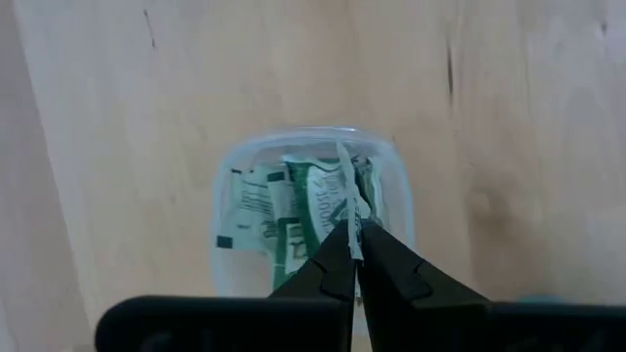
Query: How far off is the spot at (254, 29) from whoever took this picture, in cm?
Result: 17.6 cm.
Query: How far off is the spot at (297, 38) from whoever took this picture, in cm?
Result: 17.6 cm.
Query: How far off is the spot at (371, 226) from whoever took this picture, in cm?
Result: 9.8 cm.
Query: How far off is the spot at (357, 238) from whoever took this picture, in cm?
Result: 8.9 cm.
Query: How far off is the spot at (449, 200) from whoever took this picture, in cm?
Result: 18.0 cm.
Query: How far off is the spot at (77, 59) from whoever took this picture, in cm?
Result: 17.7 cm.
